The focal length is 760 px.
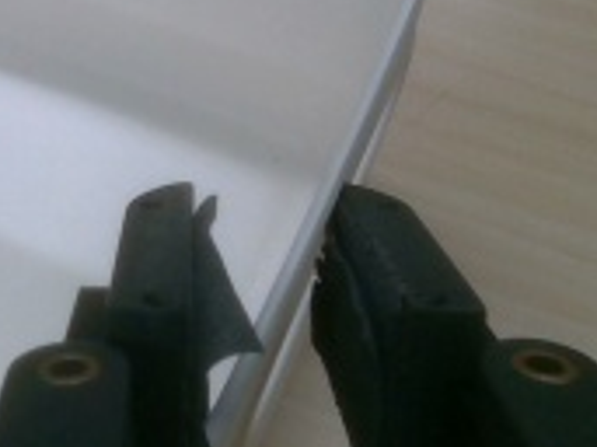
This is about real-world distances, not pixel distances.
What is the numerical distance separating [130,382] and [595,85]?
26.9 centimetres

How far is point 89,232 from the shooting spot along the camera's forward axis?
0.827ft

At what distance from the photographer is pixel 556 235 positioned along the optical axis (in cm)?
26.8

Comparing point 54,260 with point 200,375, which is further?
point 54,260

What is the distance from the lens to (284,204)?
263 millimetres

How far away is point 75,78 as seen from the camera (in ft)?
0.90

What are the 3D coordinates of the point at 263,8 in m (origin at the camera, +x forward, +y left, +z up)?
(0.236, 0.011, 0.067)

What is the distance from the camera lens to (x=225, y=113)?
0.27 meters

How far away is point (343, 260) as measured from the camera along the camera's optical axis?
0.09 metres

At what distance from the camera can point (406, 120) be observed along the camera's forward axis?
0.29 meters

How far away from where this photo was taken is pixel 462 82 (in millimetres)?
295

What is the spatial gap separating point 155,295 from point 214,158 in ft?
0.64

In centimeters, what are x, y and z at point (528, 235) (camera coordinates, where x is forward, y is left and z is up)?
(26.7, -7.6, -0.4)

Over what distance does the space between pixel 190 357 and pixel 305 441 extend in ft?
0.54

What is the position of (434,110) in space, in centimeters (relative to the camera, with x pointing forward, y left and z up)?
(28.9, -4.9, 4.2)

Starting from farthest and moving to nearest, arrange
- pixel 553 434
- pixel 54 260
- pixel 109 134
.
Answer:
pixel 109 134 > pixel 54 260 > pixel 553 434

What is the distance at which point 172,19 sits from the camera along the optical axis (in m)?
0.25

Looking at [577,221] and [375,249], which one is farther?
[577,221]

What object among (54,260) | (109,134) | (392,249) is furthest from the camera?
(109,134)

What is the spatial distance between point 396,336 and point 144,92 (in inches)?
8.38

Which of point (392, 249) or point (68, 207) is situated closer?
point (392, 249)

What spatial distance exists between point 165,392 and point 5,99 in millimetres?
229

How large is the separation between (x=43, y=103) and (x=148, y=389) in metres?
0.22
